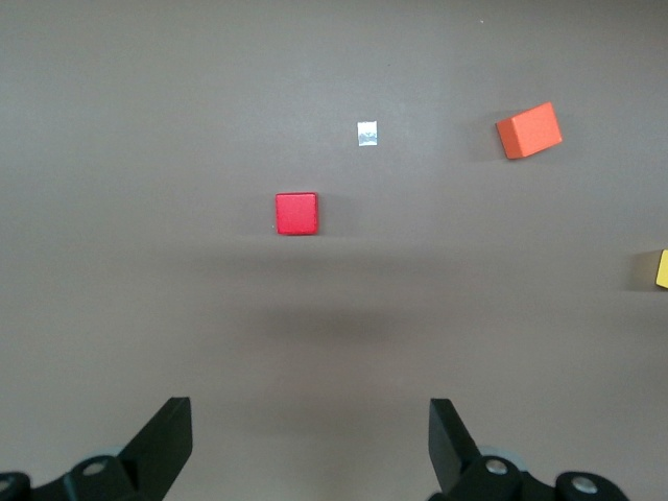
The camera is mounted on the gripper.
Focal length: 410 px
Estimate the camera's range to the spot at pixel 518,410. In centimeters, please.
roughly 58.6 centimeters
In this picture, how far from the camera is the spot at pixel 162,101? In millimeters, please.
roughly 516 millimeters
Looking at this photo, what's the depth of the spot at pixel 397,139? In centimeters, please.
roughly 52.2 centimeters
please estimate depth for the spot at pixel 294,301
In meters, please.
roughly 0.560 meters
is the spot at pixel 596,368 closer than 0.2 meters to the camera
no
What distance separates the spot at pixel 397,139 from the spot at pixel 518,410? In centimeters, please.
roughly 42.5 centimeters
